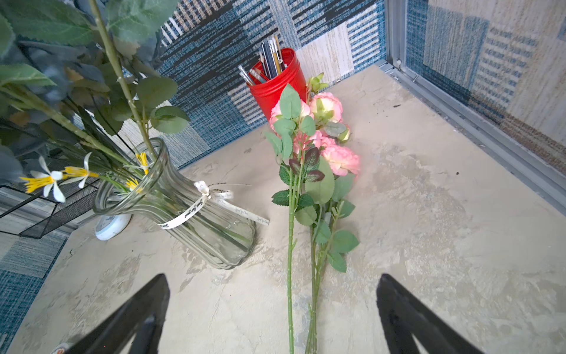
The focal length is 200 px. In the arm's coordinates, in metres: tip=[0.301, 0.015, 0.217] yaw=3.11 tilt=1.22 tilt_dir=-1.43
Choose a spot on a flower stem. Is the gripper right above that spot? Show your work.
Flower stem: pixel (109, 46)
Where the gripper would land: (353, 333)
Gap right in the image: about -0.113 m
Gap up in the image: about 0.159 m
Image right, in the arm's axes = (cos(yaw), sin(yaw)) = (cos(3.11), sin(3.11)) = (-1.000, 0.032)
Image up, in the arm's axes = (-sin(yaw), cos(yaw)) = (-0.032, -1.000)
Move = gap right * image right + gap up * image up = -0.113 * (-1.000, 0.032) + 0.159 * (-0.032, -1.000) = (0.108, -0.163) m
New position = tip + move = (0.301, 0.015) + (0.108, -0.163) = (0.409, -0.148) m
Distance to move = sqrt(0.108^2 + (-0.163)^2) = 0.196 m
Lined up (within 0.02 m)? 0.196 >= 0.02, so no
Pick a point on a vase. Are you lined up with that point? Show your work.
Vase: pixel (219, 234)
Where the gripper would land: (353, 333)
Gap right in the image: about -0.163 m
Gap up in the image: about 0.113 m
Image right, in the arm's axes = (cos(yaw), sin(yaw)) = (cos(3.11), sin(3.11)) = (-1.000, 0.032)
Image up, in the arm's axes = (-sin(yaw), cos(yaw)) = (-0.032, -1.000)
Move = gap right * image right + gap up * image up = -0.163 * (-1.000, 0.032) + 0.113 * (-0.032, -1.000) = (0.159, -0.118) m
New position = tip + move = (0.301, 0.015) + (0.159, -0.118) = (0.460, -0.103) m
Distance to move = sqrt(0.159^2 + (-0.118)^2) = 0.198 m
Lined up (within 0.02 m)? 0.198 >= 0.02, so no
